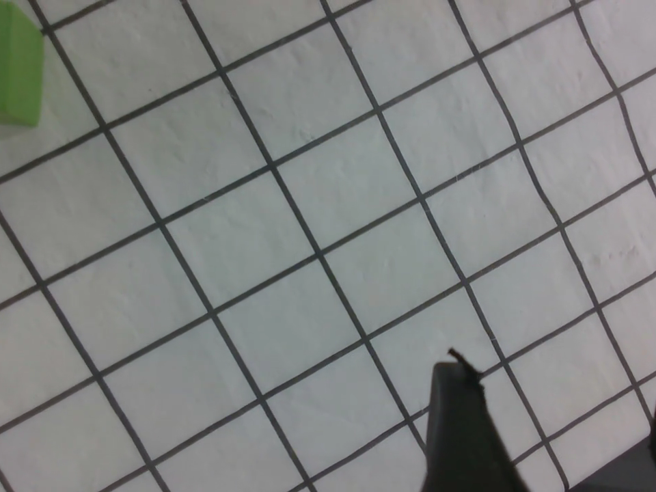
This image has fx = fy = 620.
Prompt: Work out how far pixel (x=57, y=152) is from pixel (x=336, y=61).
A: 11.1 cm
B: 22.8 cm
Response: A

Prompt: What distance is pixel (x=57, y=152) from the camera at?
A: 12.5 cm
B: 22.6 cm
Response: B

Prompt: What's the distance between pixel (x=63, y=375) and pixel (x=652, y=282)?
A: 24.4 cm
B: 86.2 cm
C: 45.9 cm
D: 13.0 cm
Response: A

